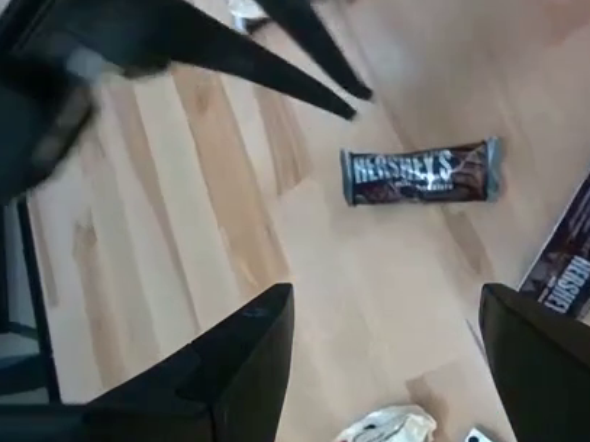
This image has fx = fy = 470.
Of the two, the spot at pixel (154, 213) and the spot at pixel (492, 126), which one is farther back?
That would be the spot at pixel (154, 213).
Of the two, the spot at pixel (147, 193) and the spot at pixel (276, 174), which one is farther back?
That would be the spot at pixel (147, 193).
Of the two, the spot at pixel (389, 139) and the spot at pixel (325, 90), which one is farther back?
That would be the spot at pixel (389, 139).
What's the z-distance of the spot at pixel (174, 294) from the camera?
Maybe 35.1 cm.
